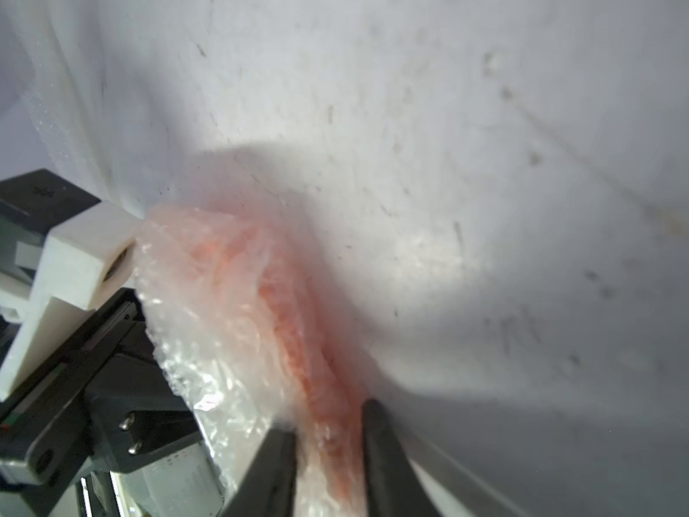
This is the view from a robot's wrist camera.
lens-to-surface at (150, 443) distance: 14.6 centimetres
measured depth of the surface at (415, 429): 9.0 centimetres
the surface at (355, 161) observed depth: 6.3 centimetres
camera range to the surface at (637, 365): 4.7 centimetres
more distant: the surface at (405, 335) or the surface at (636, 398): the surface at (405, 335)
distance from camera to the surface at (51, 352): 12.3 centimetres
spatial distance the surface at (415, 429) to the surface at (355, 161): 7.5 centimetres
